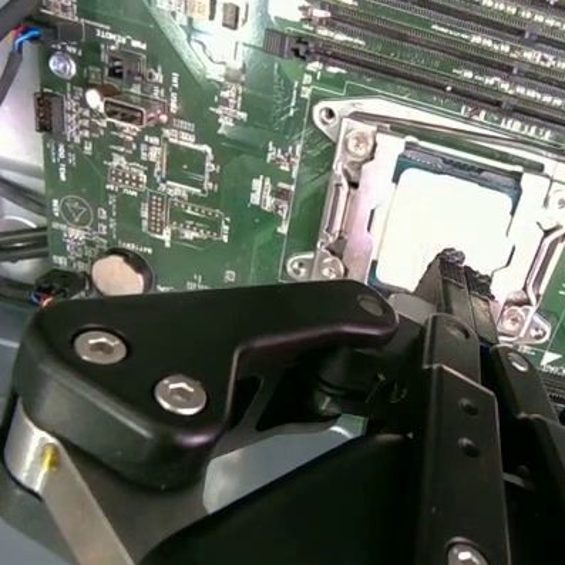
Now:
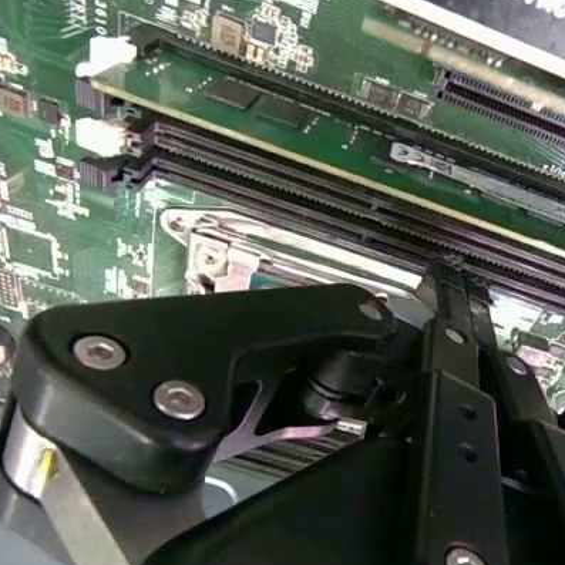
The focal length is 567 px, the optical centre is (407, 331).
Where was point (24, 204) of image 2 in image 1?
[189, 115]
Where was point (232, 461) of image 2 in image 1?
hidden
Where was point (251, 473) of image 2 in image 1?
hidden
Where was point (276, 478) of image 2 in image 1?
hidden
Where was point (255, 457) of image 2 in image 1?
hidden
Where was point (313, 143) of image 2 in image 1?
out of view
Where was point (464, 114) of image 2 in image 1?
out of view
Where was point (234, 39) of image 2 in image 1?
out of view
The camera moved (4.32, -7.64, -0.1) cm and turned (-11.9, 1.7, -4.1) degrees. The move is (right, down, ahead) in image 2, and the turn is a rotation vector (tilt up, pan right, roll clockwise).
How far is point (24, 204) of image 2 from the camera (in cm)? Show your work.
Same point in image 1: (189, 115)
Lens distortion: small
With the camera's turn undone = (189, 115) rotated by (11.9, -1.7, 4.1) degrees = (166, -56)
Shift in y = -56 - 204 = -260 px
Pixels from centre = -56 - 331 = -387 px
Depth = (focal length × move down - pixels from centre × move ahead) / shift = (567 × (-7.64) - (-387) × (-0.1)) / (-260) = (-4331.88 - 38.7) / (-260) = -4370.58 / (-260) = 16.8 cm
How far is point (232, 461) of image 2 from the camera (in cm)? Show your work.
Same point in image 1: hidden, so can't triangulate
Depth ≈ 23.5 cm
